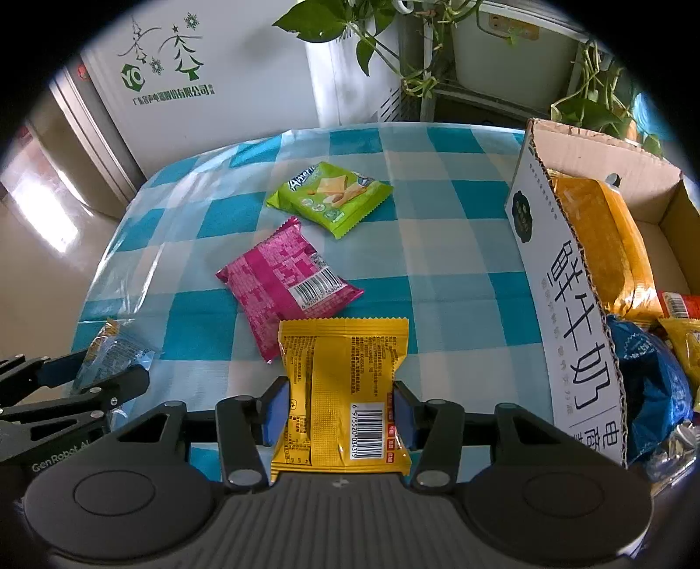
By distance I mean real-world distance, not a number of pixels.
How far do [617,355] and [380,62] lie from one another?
476mm

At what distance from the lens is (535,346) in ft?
0.566

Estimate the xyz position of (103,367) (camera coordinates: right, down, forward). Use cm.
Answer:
(-15.4, 4.4, 16.8)

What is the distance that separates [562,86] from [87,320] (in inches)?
27.24

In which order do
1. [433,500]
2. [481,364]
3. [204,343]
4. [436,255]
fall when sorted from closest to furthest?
1. [433,500]
2. [481,364]
3. [204,343]
4. [436,255]

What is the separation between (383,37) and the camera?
0.361m

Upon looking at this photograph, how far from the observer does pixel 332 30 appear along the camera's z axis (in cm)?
18.9

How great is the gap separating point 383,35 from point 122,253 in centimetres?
44.7

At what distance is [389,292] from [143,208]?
0.918ft

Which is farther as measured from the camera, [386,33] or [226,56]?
[386,33]

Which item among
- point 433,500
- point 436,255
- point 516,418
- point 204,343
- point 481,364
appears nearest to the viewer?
point 433,500

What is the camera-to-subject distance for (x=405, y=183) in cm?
26.8

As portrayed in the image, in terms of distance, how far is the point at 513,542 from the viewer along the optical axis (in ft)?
0.112

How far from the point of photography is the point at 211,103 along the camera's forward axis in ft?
1.172

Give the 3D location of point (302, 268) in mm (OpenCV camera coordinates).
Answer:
(-24, -19, 203)

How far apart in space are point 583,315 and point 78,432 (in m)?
0.235

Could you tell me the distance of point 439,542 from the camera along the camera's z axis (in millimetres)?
38

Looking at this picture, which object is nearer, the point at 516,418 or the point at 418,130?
the point at 516,418

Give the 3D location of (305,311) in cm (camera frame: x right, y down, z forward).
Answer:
(-2.0, 0.7, 18.8)

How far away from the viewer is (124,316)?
21.7 centimetres

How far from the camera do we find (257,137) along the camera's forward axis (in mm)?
383

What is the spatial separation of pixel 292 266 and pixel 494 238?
0.488ft

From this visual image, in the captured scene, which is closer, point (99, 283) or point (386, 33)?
point (99, 283)
